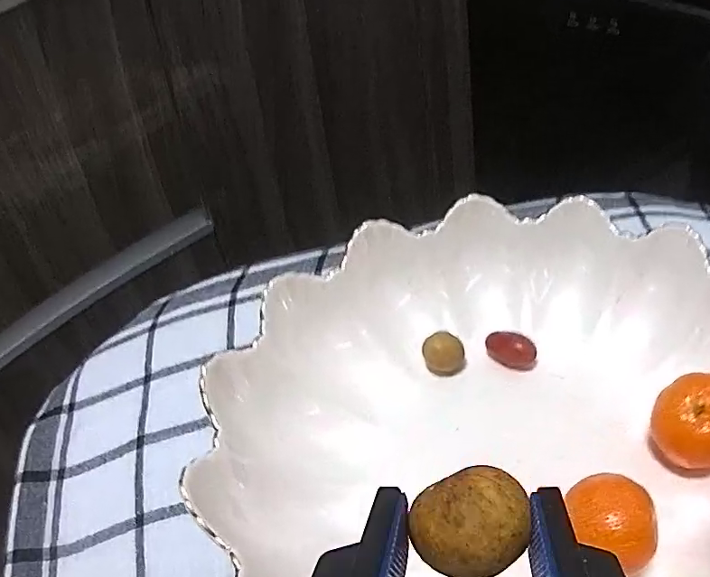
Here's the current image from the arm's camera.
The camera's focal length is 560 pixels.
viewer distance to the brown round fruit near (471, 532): 10.1 cm.
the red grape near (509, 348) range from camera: 28.9 cm.
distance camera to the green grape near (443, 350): 29.2 cm.
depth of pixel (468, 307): 31.4 cm.
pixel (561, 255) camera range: 30.3 cm.
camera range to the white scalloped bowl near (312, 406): 27.3 cm.
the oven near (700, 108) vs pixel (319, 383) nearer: Pixel (319, 383).
